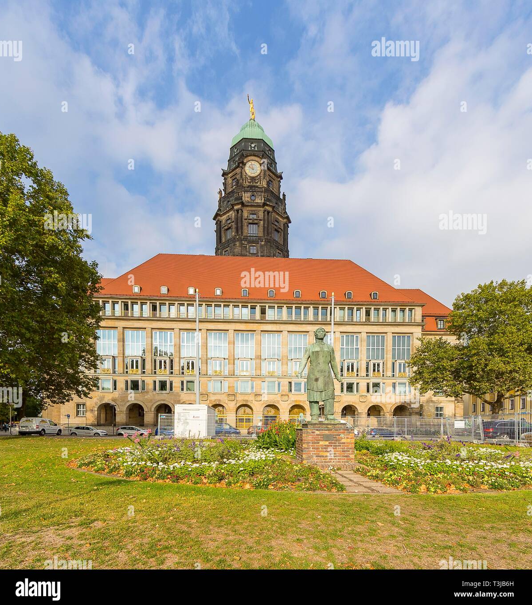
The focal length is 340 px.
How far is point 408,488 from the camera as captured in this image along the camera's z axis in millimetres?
9228

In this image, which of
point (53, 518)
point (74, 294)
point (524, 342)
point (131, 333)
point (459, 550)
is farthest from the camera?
point (131, 333)

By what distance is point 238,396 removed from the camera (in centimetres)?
4596

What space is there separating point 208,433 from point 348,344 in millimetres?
31735

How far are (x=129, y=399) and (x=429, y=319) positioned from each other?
4692 centimetres

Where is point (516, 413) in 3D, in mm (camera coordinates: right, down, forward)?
(18535, 8200, 24974)

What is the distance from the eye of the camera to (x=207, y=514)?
679 cm

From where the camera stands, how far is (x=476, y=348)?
3235 centimetres

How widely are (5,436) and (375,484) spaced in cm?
2458

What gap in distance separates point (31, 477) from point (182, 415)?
11.2 metres

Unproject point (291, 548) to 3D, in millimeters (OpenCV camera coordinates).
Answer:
(392, 3847, 5271)

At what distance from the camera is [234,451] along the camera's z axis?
12.1m

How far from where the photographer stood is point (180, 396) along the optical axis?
45112 millimetres

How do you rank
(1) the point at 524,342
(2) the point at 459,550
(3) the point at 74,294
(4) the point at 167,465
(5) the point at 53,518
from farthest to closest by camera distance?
(1) the point at 524,342 → (3) the point at 74,294 → (4) the point at 167,465 → (5) the point at 53,518 → (2) the point at 459,550

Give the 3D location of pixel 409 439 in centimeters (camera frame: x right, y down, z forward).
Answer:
(1045, 994, 2447)

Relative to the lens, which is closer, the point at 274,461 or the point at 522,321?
the point at 274,461

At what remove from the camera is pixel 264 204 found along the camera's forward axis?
65.9 meters

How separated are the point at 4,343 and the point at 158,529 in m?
18.2

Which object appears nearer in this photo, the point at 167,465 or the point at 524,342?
the point at 167,465

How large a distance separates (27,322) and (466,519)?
68.9 ft

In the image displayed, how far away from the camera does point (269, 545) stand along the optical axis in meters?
5.36

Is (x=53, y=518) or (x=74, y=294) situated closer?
(x=53, y=518)
